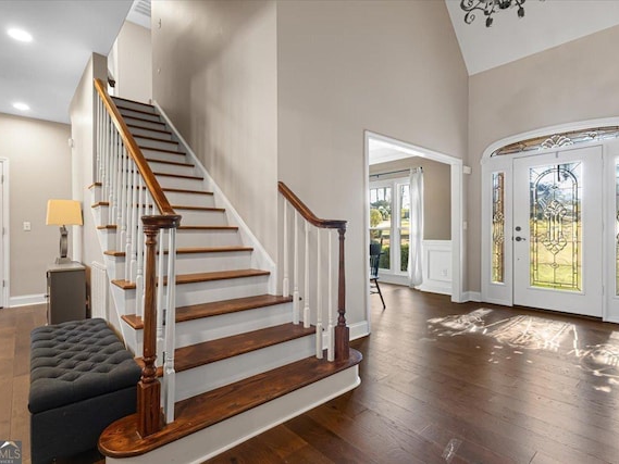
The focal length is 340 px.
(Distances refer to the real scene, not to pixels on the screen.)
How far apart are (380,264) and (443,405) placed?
5172 mm

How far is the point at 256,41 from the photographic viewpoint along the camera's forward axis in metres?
3.08

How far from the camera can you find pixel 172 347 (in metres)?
1.69

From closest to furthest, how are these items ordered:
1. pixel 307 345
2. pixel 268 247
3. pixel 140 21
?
pixel 307 345 < pixel 268 247 < pixel 140 21

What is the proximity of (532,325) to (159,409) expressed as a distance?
4.03 metres

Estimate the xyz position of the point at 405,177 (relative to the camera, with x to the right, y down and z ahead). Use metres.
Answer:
(1.86, -1.06, 6.76)

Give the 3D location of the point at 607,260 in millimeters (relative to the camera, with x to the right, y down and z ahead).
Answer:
(3516, 334, 4167)

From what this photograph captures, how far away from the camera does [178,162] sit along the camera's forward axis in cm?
412

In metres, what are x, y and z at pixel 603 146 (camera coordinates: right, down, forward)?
(3.48, -1.02, 4.18)

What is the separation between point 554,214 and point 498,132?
1.37m

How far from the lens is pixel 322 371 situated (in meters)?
2.27

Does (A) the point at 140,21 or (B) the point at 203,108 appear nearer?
(B) the point at 203,108

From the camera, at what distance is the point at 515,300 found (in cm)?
488

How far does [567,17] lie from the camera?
4.26 meters

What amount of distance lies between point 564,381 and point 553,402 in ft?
1.30

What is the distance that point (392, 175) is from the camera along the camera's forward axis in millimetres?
6955

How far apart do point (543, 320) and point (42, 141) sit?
7.36 meters

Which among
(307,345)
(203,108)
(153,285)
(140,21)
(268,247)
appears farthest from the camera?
(140,21)

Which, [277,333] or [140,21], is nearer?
[277,333]

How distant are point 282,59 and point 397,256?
4904mm

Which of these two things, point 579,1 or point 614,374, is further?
point 579,1

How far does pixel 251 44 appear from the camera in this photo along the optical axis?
3138 millimetres

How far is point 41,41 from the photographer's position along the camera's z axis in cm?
312
